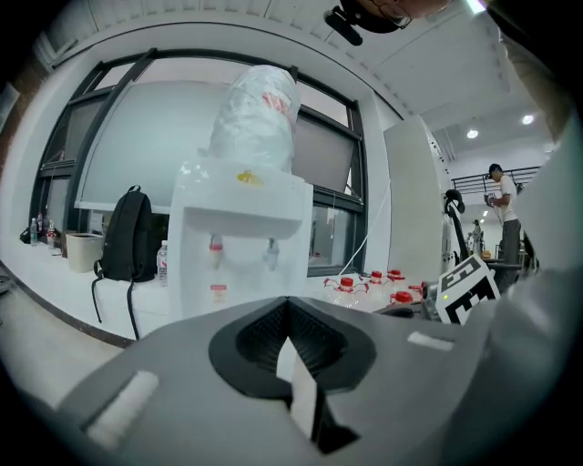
Prompt: which is deeper pixel (190,293) or pixel (314,134)
Response: pixel (314,134)

Prompt: how far away is pixel (190,293) from pixel (308,194)
(Unit: millimetres)
Response: about 341 millimetres

Prompt: How much further from the lens than pixel (308,194) is pixel (358,179) in millimetres?
Response: about 996 millimetres

